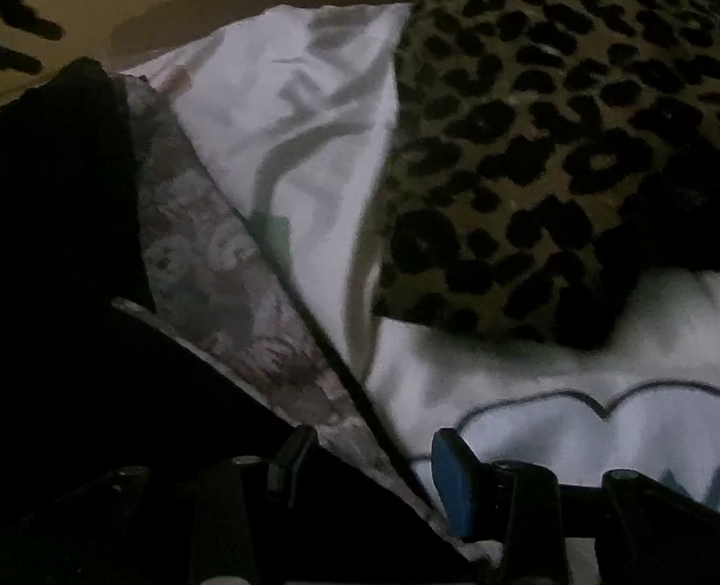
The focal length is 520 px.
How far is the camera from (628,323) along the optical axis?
0.629 feet

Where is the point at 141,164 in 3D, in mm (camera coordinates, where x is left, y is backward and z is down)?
(140, -310, -82)

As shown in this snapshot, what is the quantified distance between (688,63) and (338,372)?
0.670ft

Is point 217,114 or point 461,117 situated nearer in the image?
point 461,117

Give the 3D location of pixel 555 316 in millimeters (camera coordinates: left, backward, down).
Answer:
(-71, -184, 9)

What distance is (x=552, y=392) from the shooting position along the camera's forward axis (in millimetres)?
179

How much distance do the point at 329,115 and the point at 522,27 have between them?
0.139 m

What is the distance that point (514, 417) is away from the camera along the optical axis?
176 mm

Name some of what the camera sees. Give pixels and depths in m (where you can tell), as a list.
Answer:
- black garment (36, 330)
- leopard-print cushion (586, 139): 0.187 m
- white bed sheet (600, 400): 0.173 m

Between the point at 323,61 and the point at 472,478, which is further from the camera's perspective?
the point at 323,61

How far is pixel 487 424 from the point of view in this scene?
177 mm

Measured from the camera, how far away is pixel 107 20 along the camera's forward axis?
1.696 ft

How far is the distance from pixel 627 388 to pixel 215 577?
165mm

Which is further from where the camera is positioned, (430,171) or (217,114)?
(217,114)

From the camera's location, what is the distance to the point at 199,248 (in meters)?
0.255

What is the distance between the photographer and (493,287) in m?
0.192

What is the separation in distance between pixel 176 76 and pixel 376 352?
33.5 cm

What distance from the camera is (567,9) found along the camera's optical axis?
0.680 feet
